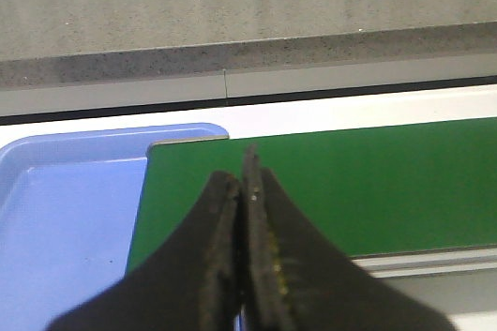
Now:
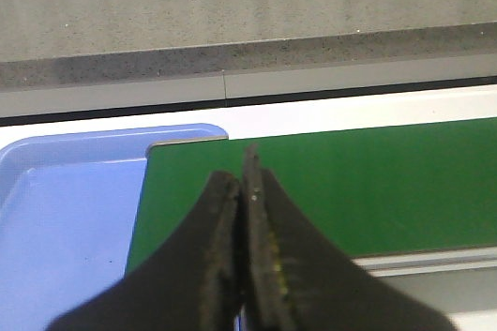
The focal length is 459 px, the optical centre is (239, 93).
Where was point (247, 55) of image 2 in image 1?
[247, 54]
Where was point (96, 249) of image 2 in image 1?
[96, 249]
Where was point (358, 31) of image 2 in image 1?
[360, 30]
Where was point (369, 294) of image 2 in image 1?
on the gripper
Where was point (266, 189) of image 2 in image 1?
on the gripper
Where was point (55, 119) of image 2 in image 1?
[55, 118]
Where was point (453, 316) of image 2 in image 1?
[454, 317]
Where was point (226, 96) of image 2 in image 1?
[227, 95]
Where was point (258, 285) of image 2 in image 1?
on the gripper
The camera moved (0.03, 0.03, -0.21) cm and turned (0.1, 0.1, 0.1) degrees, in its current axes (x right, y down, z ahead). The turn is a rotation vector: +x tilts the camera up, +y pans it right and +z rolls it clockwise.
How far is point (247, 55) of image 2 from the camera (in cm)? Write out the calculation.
Same point in image 1: (247, 54)
Lens distortion: small
Corrected for the turn = (247, 54) rotated by (-0.1, -0.1, -0.1) degrees = (246, 55)
Parallax in x = 246 - 247 = -1 px, too small to triangulate
Estimated depth ≈ 58.9 cm
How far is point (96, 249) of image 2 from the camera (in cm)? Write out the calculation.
Same point in image 1: (96, 249)
Lens distortion: small
Corrected for the turn = (96, 249) rotated by (-0.1, -0.1, -0.1) degrees = (95, 250)
Parallax in x = 95 - 96 = -1 px, too small to triangulate
Estimated depth ≈ 42.4 cm
